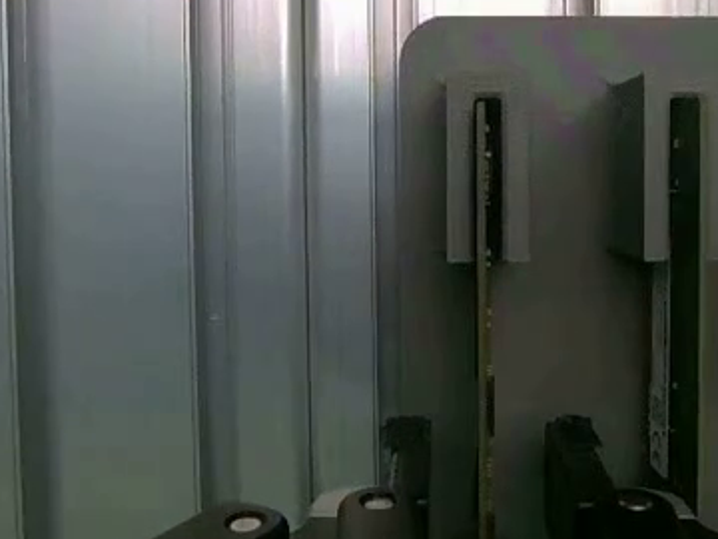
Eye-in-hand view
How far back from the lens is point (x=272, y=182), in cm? Somewhere near 17.4 centimeters.
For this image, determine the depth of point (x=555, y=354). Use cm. Roughly 16.7 centimeters.
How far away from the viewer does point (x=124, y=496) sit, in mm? I'd estimate 184 millimeters.
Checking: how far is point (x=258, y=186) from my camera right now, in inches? 6.9 inches from the camera.
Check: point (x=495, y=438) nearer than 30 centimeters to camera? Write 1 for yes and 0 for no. 1
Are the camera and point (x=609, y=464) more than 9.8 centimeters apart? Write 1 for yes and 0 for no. 1
